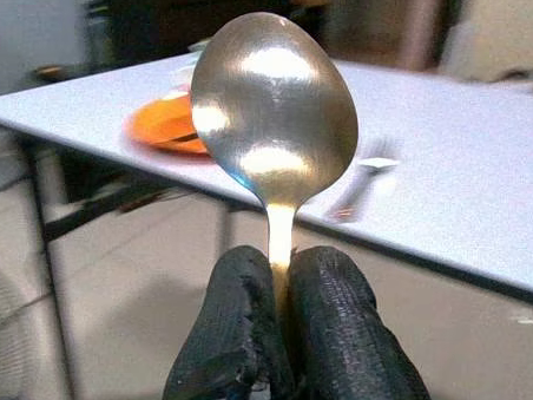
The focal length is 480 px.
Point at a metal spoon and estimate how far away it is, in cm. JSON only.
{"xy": [271, 113], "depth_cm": 12.1}
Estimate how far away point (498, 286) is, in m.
0.353
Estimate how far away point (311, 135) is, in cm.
12.1
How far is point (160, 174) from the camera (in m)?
0.493
